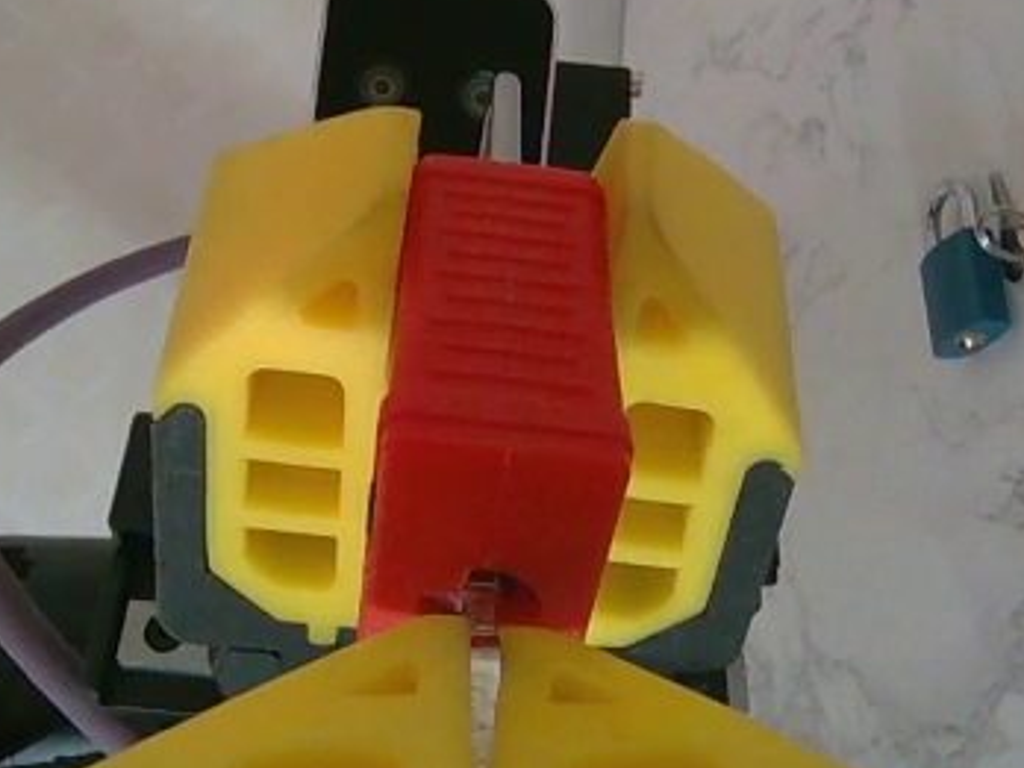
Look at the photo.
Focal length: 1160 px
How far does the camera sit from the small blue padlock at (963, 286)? About 27.0 cm
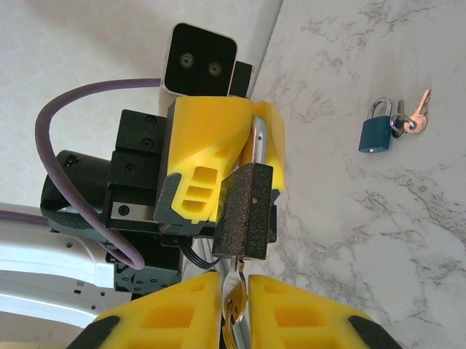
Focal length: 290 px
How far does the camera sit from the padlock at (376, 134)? About 21.0 cm
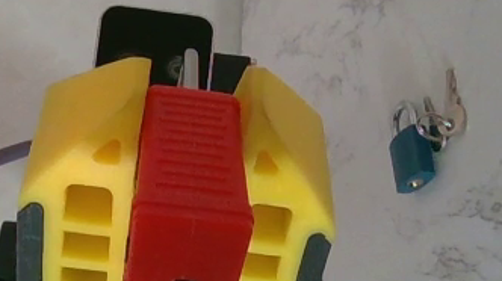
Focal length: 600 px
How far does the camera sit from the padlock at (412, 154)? About 26.8 cm
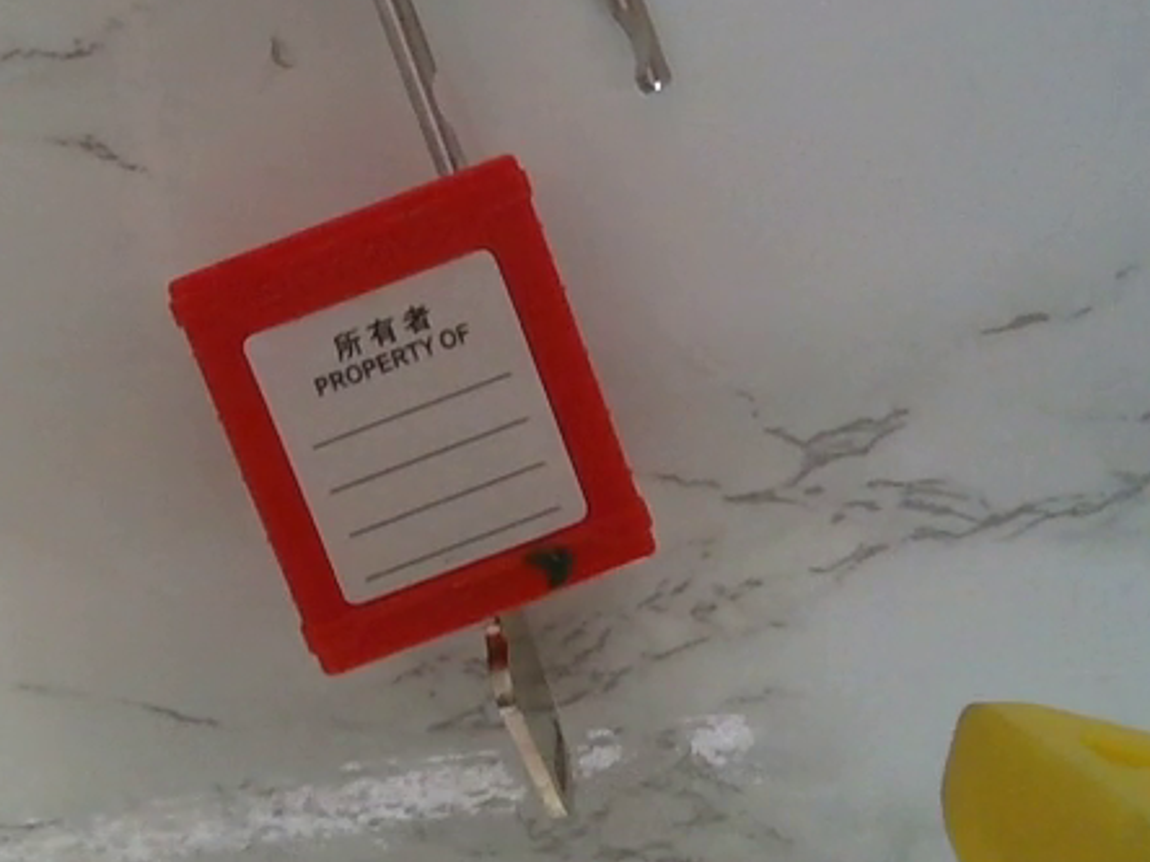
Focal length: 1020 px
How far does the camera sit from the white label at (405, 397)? About 10.4 cm
